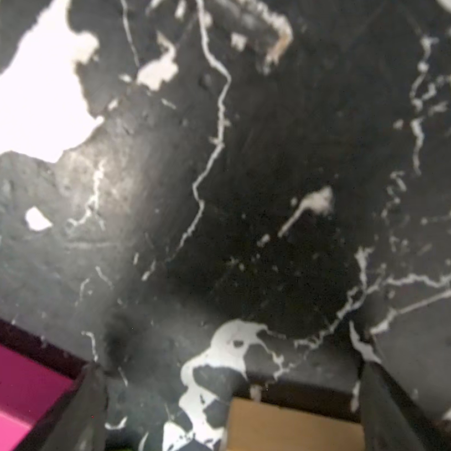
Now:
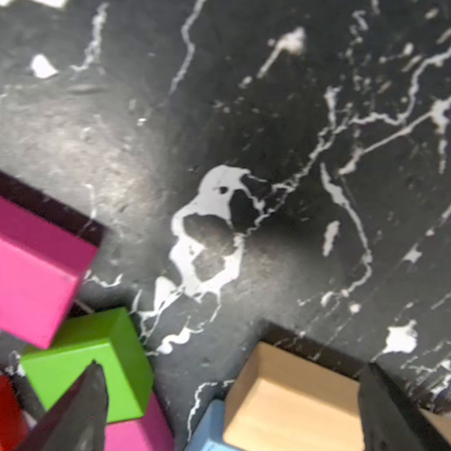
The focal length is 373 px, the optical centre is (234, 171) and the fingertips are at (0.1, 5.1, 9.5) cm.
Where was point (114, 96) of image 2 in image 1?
[116, 250]
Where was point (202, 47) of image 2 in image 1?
[215, 205]
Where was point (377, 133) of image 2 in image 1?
[416, 294]
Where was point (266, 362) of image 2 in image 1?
out of view
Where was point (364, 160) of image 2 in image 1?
[400, 321]
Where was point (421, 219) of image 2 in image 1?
out of view
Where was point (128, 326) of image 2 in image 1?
out of view
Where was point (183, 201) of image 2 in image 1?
[193, 353]
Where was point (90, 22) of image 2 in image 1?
[88, 178]
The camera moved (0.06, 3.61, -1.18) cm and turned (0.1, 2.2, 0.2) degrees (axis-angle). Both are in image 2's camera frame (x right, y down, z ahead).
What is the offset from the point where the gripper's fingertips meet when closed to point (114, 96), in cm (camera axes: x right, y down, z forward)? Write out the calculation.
In image 1: (116, 250)
Lens distortion: small
Without the rotation = (116, 250) rotated by (-0.1, -2.2, -0.2) degrees = (100, 252)
Disparity in y = 252 - 96 = 156 px
Pixels from centre = 252 - 171 = 81 px
Depth = (focal length * move down - pixels from centre * move ahead) / disparity = (373 * 3.61 - 81 * (-1.18)) / 156 = (1346.53 - (-95.58)) / 156 = 1442.11 / 156 = 9.2 cm
Right of the camera: about -3.0 cm
Down from the camera: about -1.7 cm
Offset = (right, down, depth) - fingertips = (-3.0, -1.7, 9.2) - (0.1, 5.1, 9.5) = (-3.1, -6.8, -0.3) cm
Would closing now pinch that exact spot? no
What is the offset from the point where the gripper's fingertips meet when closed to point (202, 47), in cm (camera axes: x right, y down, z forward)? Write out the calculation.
In image 1: (215, 205)
Lens distortion: small
Without the rotation = (215, 205) rotated by (-0.1, -2.2, -0.2) degrees = (201, 206)
Disparity in y = 206 - 47 = 159 px
Pixels from centre = 206 - 171 = 35 px
Depth = (focal length * move down - pixels from centre * move ahead) / disparity = (373 * 3.61 - 35 * (-1.18)) / 159 = (1346.53 - (-41.3)) / 159 = 1387.83 / 159 = 8.7 cm
Right of the camera: about -0.7 cm
Down from the camera: about -2.7 cm
Offset = (right, down, depth) - fingertips = (-0.7, -2.7, 8.7) - (0.1, 5.1, 9.5) = (-0.8, -7.8, -0.8) cm
Would closing now pinch that exact spot? no
